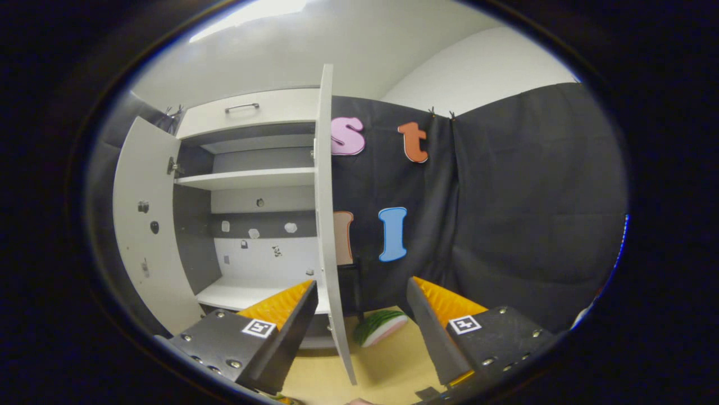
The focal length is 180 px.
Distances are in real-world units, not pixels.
### what is distance between the point at (x=255, y=309) and the point at (x=254, y=105)
Round it.
57cm

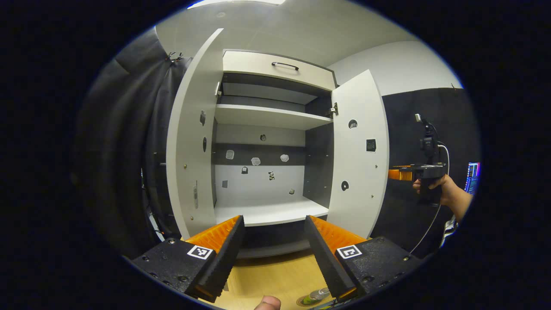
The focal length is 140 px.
### what is distance between the point at (x=304, y=107) and the point at (x=182, y=138)
Round it.
77cm

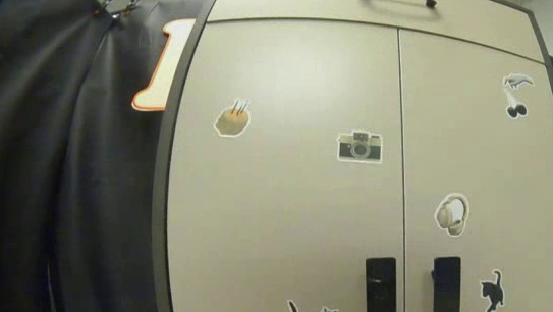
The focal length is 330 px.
### what is distance between the point at (x=214, y=80) and the point at (x=445, y=261)
Round it.
32cm

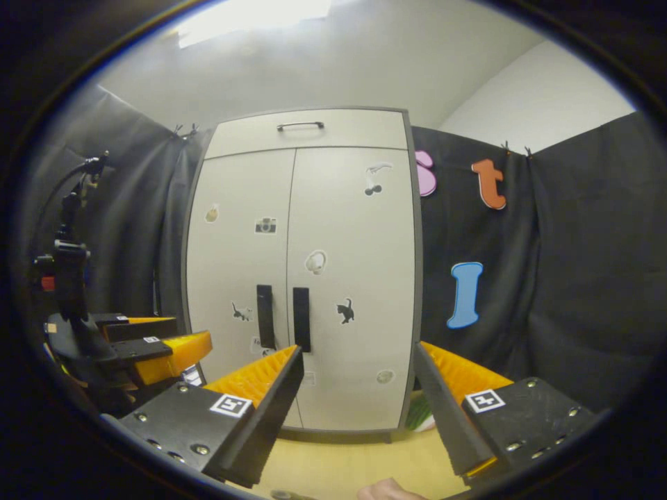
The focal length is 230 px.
### what is distance between the point at (x=494, y=117) and the point at (x=307, y=144)
Round it.
172cm

